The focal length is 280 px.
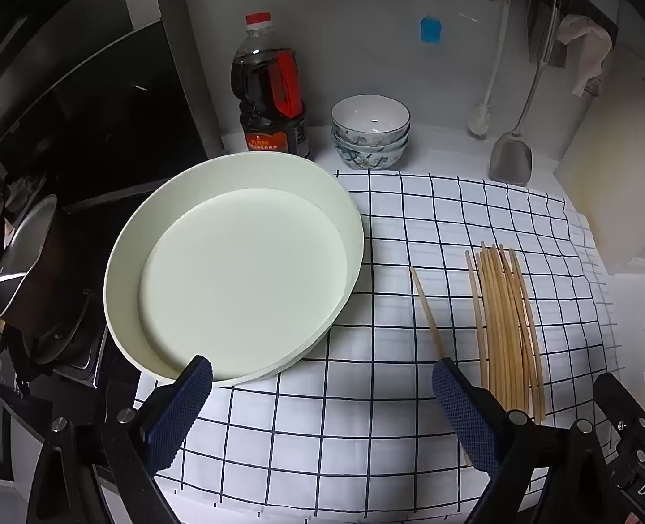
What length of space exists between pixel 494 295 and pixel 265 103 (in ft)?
1.280

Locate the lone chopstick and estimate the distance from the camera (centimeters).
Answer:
[428, 314], 28.9 centimeters

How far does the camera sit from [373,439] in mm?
221

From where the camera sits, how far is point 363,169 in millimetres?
405

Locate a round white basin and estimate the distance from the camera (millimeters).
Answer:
(233, 269), 305 millimeters

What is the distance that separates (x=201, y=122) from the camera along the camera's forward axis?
1.239 feet

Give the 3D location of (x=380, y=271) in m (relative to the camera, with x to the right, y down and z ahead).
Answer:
(0.068, 0.011, 0.323)

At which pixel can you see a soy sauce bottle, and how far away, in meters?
(273, 99), 0.322 meters

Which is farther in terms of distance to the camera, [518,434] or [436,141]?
[436,141]

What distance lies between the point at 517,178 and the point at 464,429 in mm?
474

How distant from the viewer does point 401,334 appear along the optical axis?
281 millimetres

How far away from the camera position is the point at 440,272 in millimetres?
321

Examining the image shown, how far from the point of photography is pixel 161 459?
0.181 feet

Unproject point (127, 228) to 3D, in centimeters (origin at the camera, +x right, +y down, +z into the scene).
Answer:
(-24.5, -4.7, 28.2)

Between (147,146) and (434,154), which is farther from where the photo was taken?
(434,154)

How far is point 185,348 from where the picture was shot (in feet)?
0.834

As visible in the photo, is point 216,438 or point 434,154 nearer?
point 216,438

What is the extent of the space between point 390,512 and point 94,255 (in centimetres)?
56.9

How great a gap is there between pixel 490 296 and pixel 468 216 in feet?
0.431

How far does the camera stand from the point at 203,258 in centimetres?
31.5
